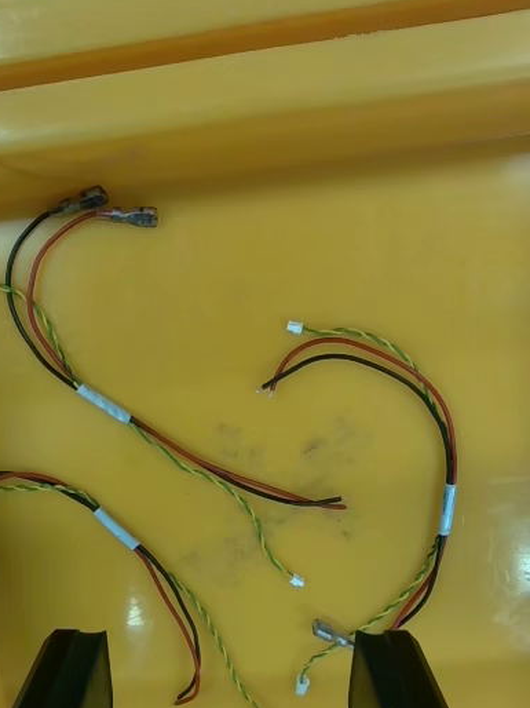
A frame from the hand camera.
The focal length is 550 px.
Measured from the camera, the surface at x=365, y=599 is 237 mm away.
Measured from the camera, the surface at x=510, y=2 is 136 mm away.
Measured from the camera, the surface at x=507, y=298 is 211 mm away.
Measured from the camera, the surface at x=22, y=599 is 236 mm away.
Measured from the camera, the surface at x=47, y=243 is 204 mm away.
